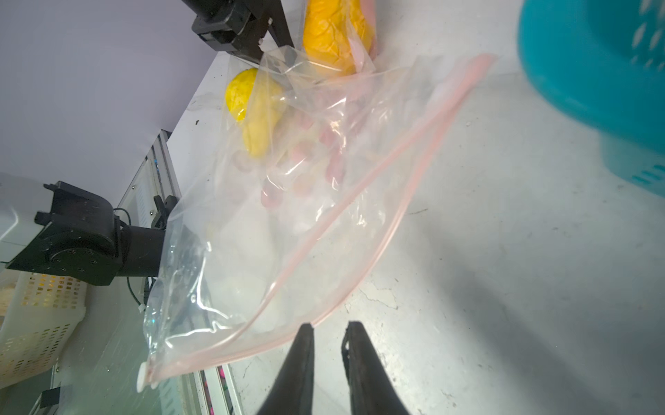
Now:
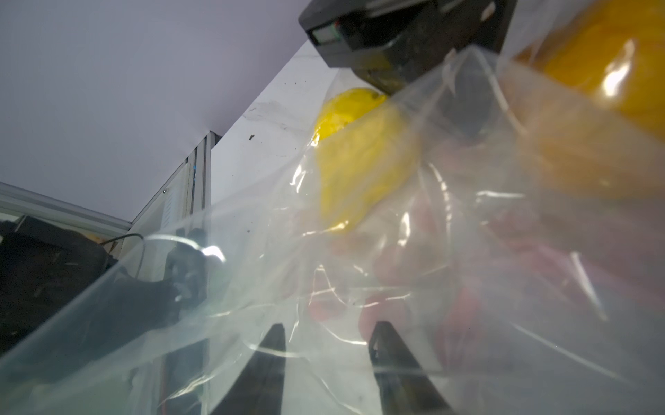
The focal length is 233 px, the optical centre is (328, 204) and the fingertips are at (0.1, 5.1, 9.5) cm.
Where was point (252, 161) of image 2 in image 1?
[201, 138]
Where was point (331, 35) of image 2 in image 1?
[210, 37]
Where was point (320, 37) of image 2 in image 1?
[205, 37]
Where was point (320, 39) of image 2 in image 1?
[206, 38]
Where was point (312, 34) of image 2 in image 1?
[201, 35]
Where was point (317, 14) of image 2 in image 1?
[201, 29]
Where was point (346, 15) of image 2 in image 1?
[214, 31]
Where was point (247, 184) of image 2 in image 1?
[201, 154]
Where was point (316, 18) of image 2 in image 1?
[201, 30]
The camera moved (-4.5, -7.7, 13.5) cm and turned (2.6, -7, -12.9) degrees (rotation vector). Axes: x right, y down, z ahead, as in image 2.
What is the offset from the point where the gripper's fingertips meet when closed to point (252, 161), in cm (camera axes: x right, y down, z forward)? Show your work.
Same point in image 1: (201, 138)
Lens distortion: small, but non-square pixels can throw off triangulation
Depth ≈ 29.6 cm
Right of the camera ≈ -9.7 cm
Down from the camera ≈ -5.1 cm
Offset = (right, down, depth) - fingertips = (-9.7, -5.1, 29.6) - (0.1, 5.1, 9.5) = (-9.8, -10.2, 20.1) cm
If I closed now, would that point be between the fingertips? no
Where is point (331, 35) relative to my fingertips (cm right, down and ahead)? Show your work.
Same point in image 1: (210, 37)
Lens distortion: small, but non-square pixels can throw off triangulation
Depth ≈ 10.2 cm
Right of the camera ≈ 0.2 cm
Down from the camera ≈ -6.9 cm
Offset = (right, down, depth) - fingertips = (0.2, -6.9, 10.2) - (0.1, 5.1, 9.5) = (0.1, -12.0, 0.7) cm
If I closed now, would that point be between the fingertips? no
